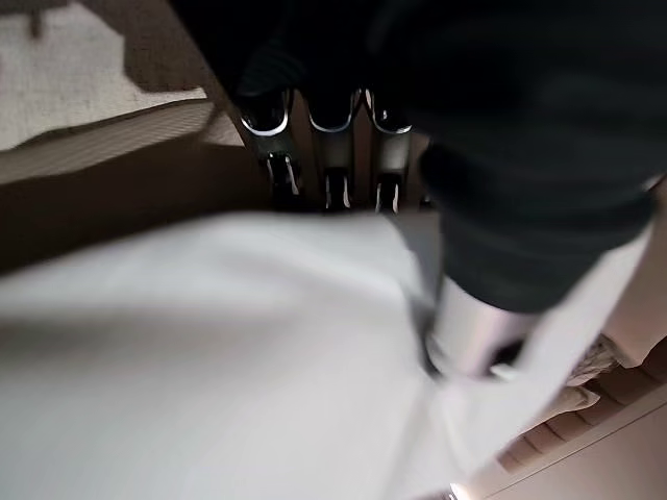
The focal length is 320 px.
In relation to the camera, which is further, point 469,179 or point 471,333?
point 471,333

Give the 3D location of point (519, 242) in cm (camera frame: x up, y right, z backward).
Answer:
(0.8, 5.2, -9.6)

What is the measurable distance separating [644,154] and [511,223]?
36 millimetres

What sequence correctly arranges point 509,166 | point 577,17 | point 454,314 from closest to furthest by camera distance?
point 577,17 → point 509,166 → point 454,314

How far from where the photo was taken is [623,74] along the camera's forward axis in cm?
5.9

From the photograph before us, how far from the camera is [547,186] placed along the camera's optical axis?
0.261ft

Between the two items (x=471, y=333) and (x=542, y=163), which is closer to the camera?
(x=542, y=163)

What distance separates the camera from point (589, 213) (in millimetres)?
84

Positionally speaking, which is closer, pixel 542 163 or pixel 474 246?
pixel 542 163

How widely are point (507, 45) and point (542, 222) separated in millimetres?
46

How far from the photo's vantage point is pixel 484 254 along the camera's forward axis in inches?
4.16

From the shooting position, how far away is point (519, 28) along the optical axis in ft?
0.196

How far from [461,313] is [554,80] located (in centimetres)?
8.8

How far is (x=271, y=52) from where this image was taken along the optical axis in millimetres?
94

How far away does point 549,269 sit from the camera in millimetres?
105

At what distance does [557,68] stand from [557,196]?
0.031 meters

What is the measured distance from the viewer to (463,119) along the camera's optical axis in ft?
0.252

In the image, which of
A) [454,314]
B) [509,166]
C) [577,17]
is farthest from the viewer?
[454,314]

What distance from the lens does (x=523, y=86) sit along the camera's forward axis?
0.064 m

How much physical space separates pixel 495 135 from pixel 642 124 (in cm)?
4.2

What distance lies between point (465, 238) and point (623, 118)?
47 mm

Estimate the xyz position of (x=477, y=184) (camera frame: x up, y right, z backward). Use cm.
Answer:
(2.3, 3.7, -8.8)

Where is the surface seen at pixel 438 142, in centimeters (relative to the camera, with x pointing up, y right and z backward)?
(3.4, 2.6, -8.8)
